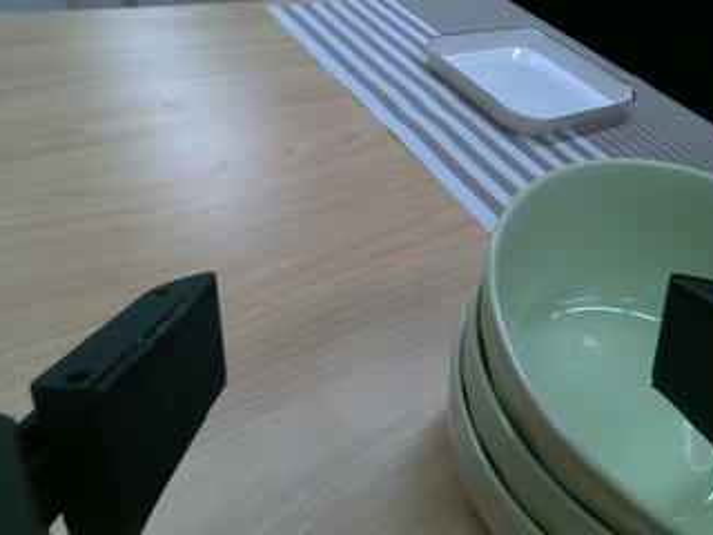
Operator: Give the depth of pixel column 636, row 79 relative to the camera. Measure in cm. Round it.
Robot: 47 centimeters
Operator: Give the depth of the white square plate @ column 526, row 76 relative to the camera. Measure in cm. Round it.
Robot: 44 centimeters
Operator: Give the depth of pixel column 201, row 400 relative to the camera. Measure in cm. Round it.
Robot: 9 centimeters
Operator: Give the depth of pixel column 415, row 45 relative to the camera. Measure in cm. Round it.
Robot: 46 centimeters
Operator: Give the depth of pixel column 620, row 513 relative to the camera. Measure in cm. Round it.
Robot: 10 centimeters
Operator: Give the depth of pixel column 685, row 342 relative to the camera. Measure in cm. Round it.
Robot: 8 centimeters
